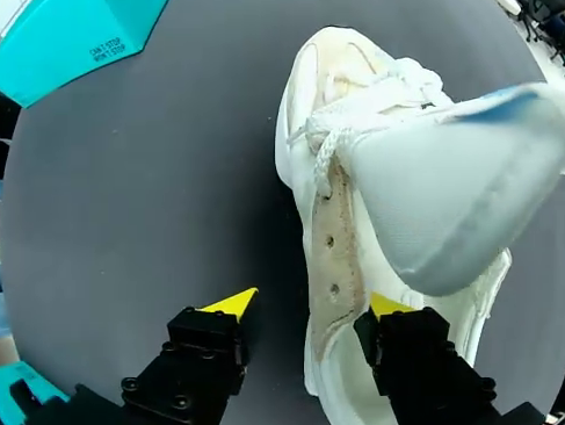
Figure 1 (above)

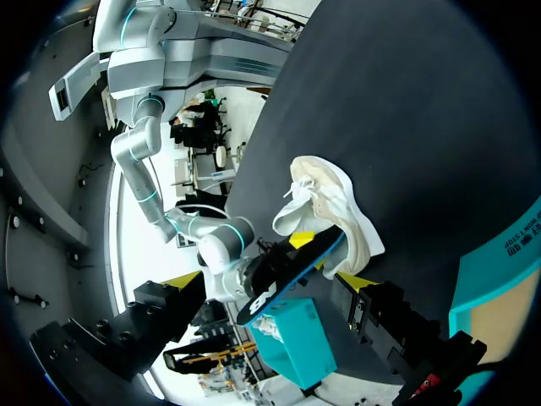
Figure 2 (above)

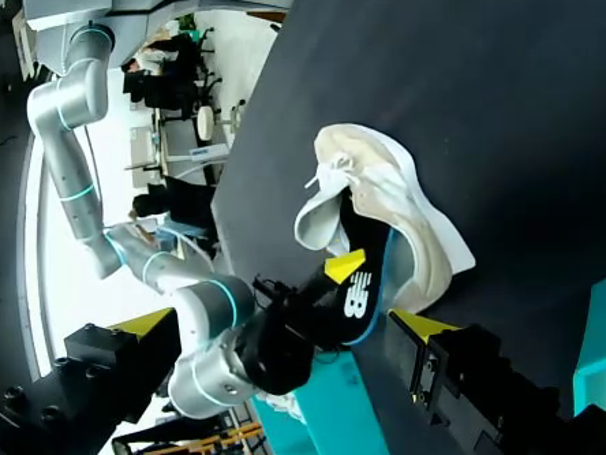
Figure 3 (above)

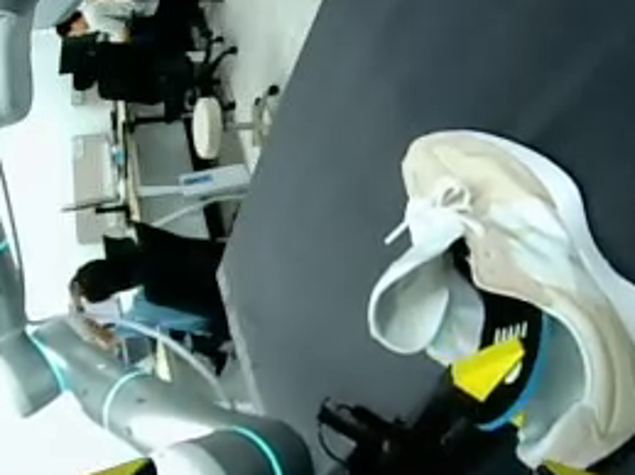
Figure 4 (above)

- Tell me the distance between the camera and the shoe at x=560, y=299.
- Around 26.5 centimeters.
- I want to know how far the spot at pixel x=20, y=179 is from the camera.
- Its depth is about 353.4 centimeters.
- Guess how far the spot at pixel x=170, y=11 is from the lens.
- Looks like 358.0 centimeters.
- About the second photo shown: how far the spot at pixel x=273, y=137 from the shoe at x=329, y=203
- Straight line: 36.4 centimeters.
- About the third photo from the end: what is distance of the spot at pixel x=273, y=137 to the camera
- 56.2 centimeters.
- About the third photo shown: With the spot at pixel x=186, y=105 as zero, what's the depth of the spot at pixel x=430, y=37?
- Just about -290.7 centimeters.
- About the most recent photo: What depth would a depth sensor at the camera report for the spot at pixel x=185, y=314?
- Around 224.5 centimeters.
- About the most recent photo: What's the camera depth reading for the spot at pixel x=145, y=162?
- I'd say 368.5 centimeters.
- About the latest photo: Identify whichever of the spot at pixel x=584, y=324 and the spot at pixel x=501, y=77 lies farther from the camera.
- I'd go with the spot at pixel x=501, y=77.
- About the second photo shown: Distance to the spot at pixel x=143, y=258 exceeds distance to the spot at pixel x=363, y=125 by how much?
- Looks like 226.9 centimeters.
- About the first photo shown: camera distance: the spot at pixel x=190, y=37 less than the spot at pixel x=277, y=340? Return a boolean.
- False
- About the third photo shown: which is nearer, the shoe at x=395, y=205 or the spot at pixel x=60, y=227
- The shoe at x=395, y=205, I think.
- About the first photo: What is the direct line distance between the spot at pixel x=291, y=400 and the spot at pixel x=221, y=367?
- It's about 14.0 centimeters.
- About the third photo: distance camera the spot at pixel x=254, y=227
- The camera is 81.6 centimeters from the spot at pixel x=254, y=227.
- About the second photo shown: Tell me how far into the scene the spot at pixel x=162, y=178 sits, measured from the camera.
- Looks like 338.0 centimeters.
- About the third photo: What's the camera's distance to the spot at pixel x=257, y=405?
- Estimated at 71.0 centimeters.
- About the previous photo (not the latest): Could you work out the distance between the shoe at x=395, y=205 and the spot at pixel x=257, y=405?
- Around 71.4 centimeters, point to point.
